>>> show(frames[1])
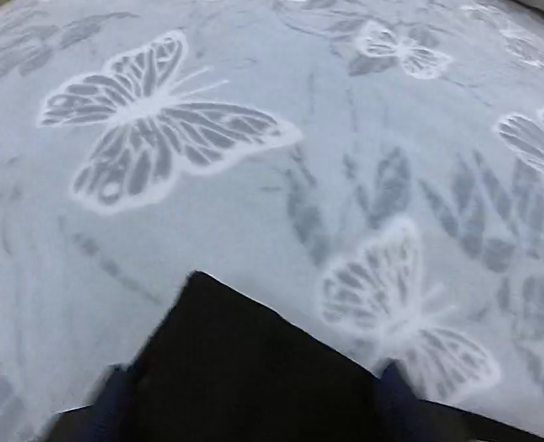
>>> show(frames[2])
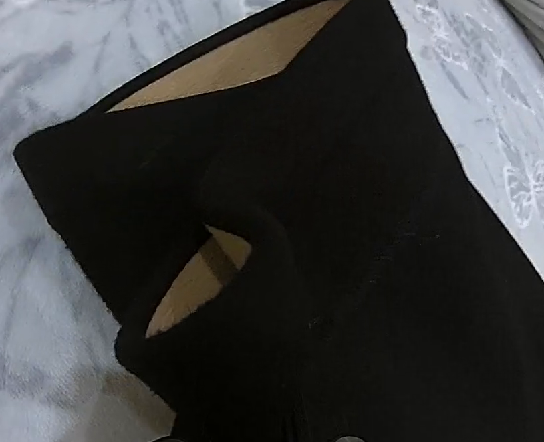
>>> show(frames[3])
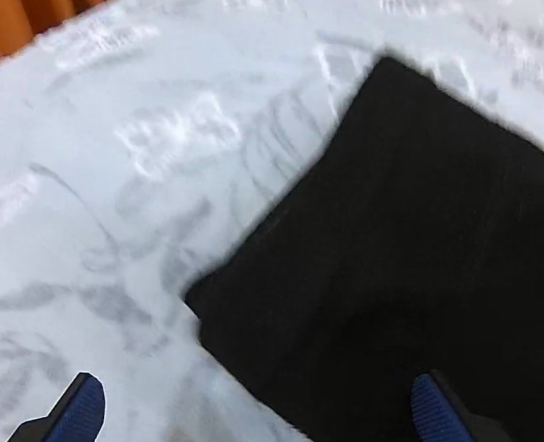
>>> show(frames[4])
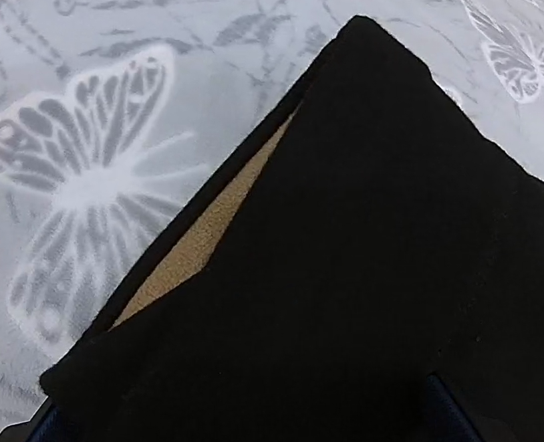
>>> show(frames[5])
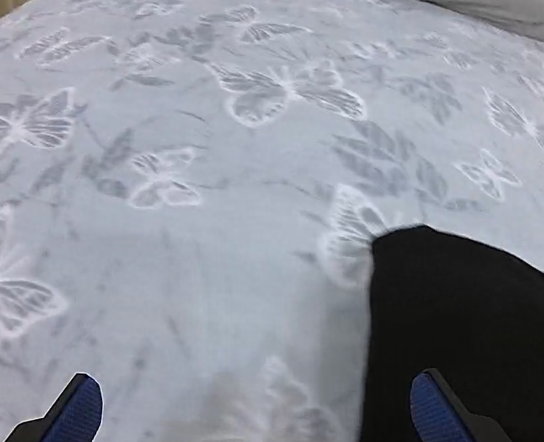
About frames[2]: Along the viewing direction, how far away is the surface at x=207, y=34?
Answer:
17.1 cm from the camera.
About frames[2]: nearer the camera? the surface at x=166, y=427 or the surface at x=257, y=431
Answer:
I'd say the surface at x=257, y=431.
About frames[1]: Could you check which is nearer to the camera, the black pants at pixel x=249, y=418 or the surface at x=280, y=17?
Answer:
The black pants at pixel x=249, y=418 is the nearer one.
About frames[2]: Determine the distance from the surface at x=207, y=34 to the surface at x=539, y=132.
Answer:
Estimated: 44.8 cm.
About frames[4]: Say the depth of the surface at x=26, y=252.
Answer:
The surface at x=26, y=252 sits about 11.0 cm away.
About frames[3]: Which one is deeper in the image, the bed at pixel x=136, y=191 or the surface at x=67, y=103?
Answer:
Looks like the surface at x=67, y=103.
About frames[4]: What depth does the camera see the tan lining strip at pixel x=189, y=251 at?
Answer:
Somewhere near 11.8 cm.
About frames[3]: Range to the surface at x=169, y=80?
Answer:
26.7 cm, roughly.
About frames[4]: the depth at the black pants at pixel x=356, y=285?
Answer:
11.9 cm from the camera.
